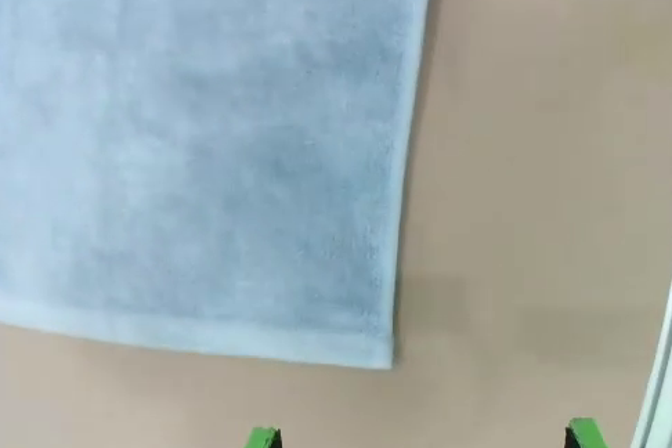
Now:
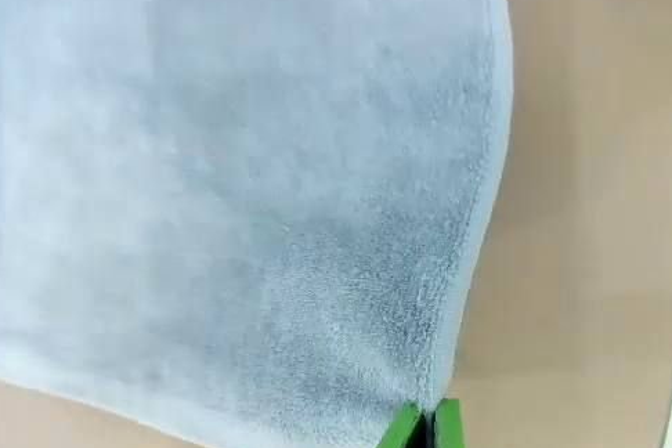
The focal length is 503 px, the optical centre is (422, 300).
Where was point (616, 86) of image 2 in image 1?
[612, 55]
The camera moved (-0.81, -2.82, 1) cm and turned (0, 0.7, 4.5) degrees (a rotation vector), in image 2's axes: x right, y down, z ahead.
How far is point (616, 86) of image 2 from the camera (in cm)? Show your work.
In image 1: (612, 55)
Lens distortion: too large to triangulate
Depth ≈ 20.6 cm
